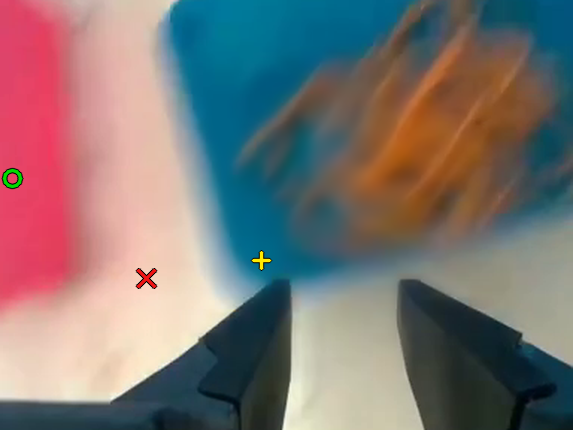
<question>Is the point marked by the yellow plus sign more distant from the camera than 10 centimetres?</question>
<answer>yes</answer>
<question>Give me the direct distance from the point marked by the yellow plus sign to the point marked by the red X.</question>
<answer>~8.7 centimetres</answer>
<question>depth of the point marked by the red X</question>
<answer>~26.0 centimetres</answer>
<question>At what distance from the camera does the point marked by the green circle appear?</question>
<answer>~28.3 centimetres</answer>
